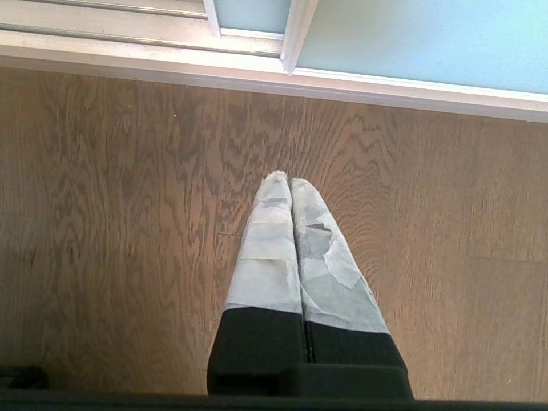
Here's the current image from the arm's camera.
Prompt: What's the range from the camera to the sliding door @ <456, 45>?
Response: Its depth is about 39.2 cm.

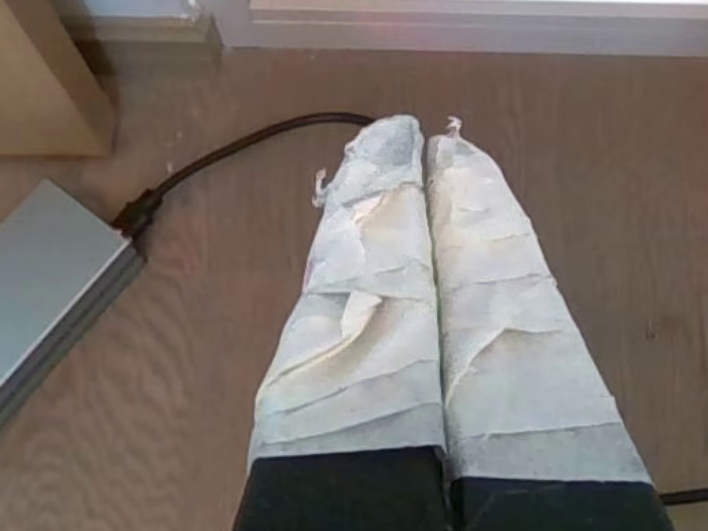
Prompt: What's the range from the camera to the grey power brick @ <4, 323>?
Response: Its depth is about 71.1 cm.

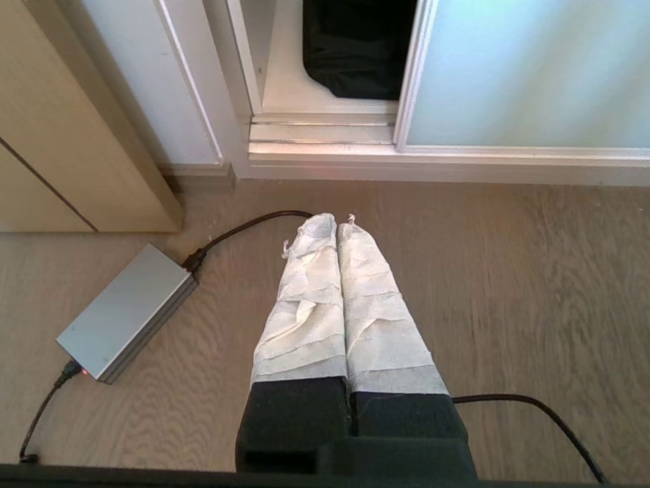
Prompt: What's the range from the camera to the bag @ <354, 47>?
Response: Its depth is about 78.4 cm.

